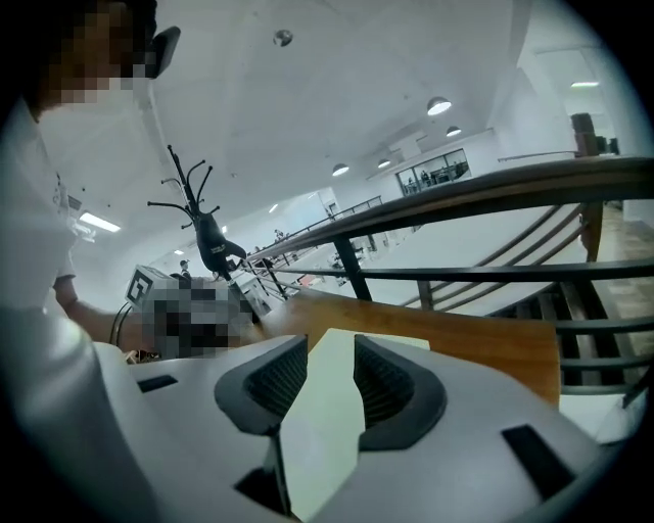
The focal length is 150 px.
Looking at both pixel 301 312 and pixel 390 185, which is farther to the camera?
pixel 390 185

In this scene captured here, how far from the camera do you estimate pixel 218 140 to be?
225.8 centimetres

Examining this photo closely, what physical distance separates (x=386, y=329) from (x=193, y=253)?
5.555 m

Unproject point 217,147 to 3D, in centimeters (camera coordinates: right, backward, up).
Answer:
(-235.4, -241.4, 240.3)

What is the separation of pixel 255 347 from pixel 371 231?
0.451m

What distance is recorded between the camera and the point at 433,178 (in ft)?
16.597

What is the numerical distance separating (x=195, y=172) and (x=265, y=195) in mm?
1982

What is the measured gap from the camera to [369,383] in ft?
0.271

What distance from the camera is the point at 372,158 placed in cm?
545.0

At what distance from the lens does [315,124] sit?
3.060 m

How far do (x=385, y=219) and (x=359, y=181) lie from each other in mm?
6218

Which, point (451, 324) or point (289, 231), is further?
point (289, 231)

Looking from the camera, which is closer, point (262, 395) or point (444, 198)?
point (262, 395)

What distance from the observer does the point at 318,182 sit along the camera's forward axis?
4.989m

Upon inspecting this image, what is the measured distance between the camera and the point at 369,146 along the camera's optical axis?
16.013 feet

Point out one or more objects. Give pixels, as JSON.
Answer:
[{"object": "table", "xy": [479, 342]}, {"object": "sheet", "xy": [322, 430]}]

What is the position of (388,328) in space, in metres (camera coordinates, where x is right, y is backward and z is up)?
(0.158, -0.370, -0.177)

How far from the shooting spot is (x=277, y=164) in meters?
3.821
